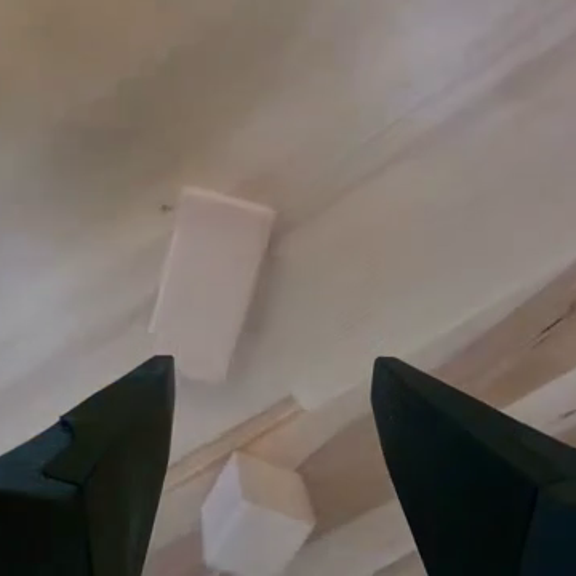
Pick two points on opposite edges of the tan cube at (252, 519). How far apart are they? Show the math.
True size ≈ 3.9 cm
Edges: (207, 497), (302, 545)
Size in pixels = √((302 - 207)² + (545 - 497)²) = 106 px
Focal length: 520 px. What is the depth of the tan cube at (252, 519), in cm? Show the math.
Depth = focal length · true size / size in pixels = 520 · 3.9 / 106 = 19.1 cm
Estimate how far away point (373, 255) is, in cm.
17.7
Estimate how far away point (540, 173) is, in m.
0.172
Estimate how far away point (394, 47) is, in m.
0.156
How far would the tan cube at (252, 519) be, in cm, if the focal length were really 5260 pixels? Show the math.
Depth = focal length · true size / size in pixels = 5260 · 3.9 / 106 = 193.5 cm
